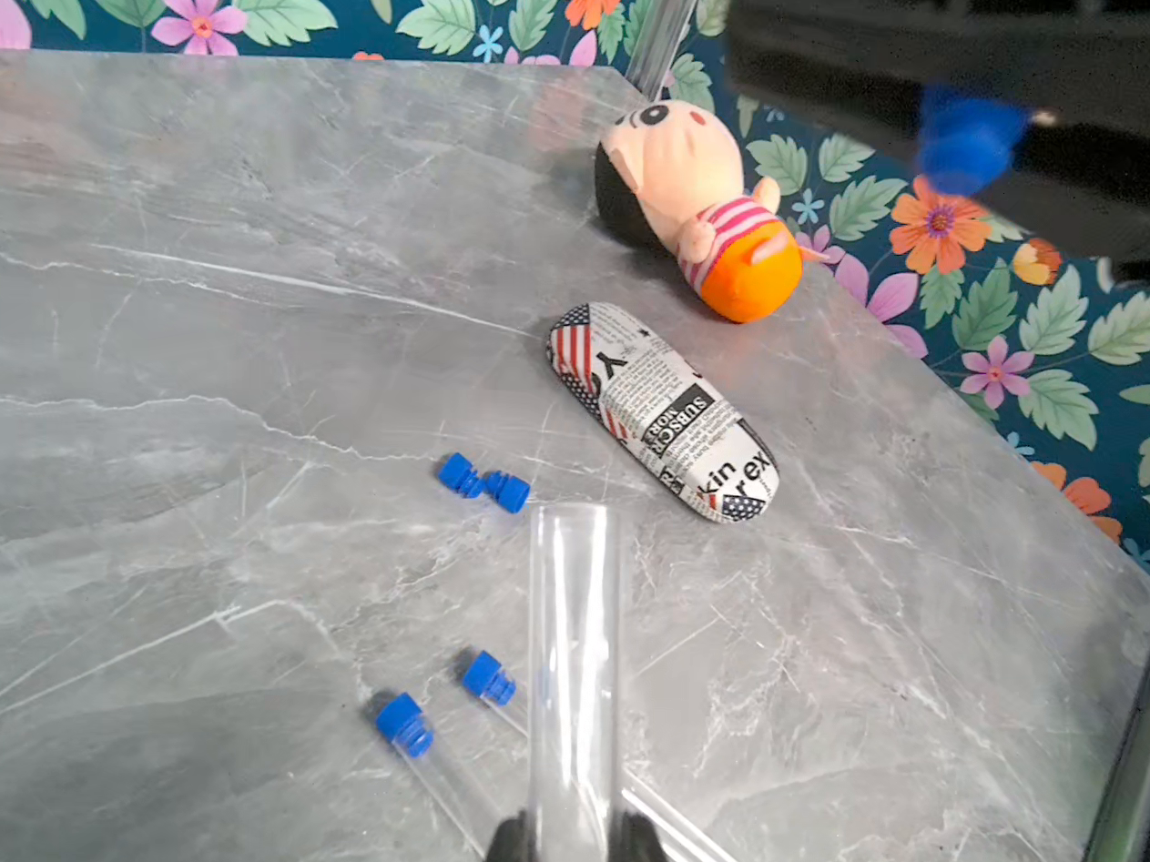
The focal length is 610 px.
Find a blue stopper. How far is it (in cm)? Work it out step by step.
Position in the image: (960, 142)
Endpoints: (919, 131), (1012, 160)
Apparent size = sqrt((1012 - 919)^2 + (160 - 131)^2) = 97 px
Real size: about 1.4 cm
Distance = focal length * real size / apparent size = 610 * 1.4 / 97 = 8.8 cm
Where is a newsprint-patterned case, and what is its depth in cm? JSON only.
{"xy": [662, 426], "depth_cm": 33.7}
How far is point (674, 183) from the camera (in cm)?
42.5
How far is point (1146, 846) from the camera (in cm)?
32.8
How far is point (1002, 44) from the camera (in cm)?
8.1
